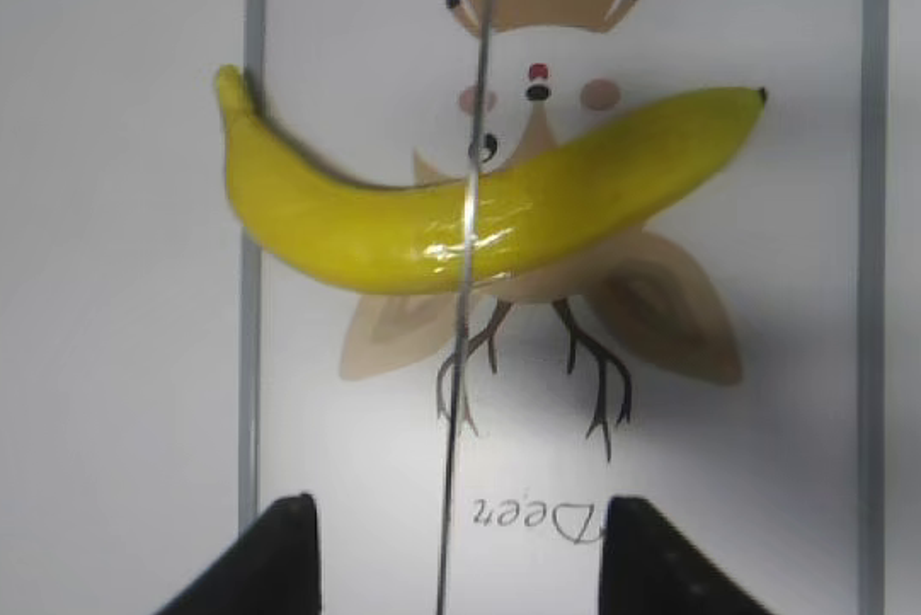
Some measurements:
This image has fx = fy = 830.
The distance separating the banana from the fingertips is 16.5 cm.
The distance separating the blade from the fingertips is 18.0 cm.
